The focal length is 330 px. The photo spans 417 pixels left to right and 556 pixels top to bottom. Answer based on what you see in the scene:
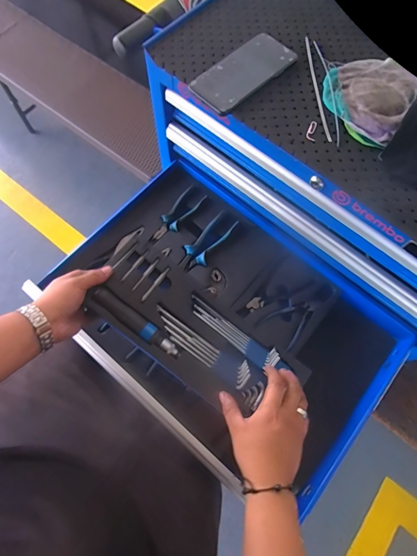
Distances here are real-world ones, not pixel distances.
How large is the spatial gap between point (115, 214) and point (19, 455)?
435 millimetres

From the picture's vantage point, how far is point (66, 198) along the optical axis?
1.530 m

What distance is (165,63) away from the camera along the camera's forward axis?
1.633ft

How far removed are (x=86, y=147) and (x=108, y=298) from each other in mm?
1344

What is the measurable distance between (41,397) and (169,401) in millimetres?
202

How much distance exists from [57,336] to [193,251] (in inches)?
11.65

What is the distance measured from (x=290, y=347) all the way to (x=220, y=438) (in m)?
0.196

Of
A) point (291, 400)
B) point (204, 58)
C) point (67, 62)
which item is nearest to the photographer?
point (291, 400)

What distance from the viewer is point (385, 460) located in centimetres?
120.5

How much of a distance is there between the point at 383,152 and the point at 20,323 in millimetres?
529

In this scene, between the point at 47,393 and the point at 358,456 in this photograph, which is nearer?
the point at 47,393

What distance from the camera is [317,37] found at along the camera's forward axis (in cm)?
52.3

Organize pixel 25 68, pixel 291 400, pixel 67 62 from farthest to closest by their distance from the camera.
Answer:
1. pixel 25 68
2. pixel 67 62
3. pixel 291 400

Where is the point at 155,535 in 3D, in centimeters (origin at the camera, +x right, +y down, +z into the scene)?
(-6.5, 31.2, 39.7)

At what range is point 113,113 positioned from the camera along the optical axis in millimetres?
1250

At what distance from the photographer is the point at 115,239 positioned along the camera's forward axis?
659 millimetres

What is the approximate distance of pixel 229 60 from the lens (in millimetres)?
490

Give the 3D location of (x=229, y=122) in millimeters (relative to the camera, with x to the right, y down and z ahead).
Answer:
(31, -233, 491)

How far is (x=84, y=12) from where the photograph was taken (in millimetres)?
1449

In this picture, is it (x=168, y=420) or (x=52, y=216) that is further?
(x=52, y=216)

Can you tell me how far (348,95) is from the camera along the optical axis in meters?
0.463

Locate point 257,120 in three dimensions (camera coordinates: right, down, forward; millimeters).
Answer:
(70, -223, 465)
